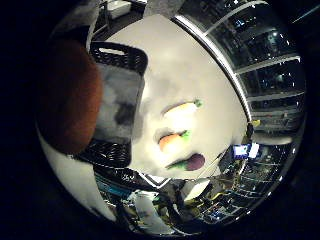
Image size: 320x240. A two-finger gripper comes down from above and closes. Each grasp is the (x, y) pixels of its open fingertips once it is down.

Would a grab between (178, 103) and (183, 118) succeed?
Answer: Yes

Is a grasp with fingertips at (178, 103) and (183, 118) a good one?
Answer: Yes

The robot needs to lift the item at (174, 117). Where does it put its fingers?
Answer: [[178, 103], [182, 118]]

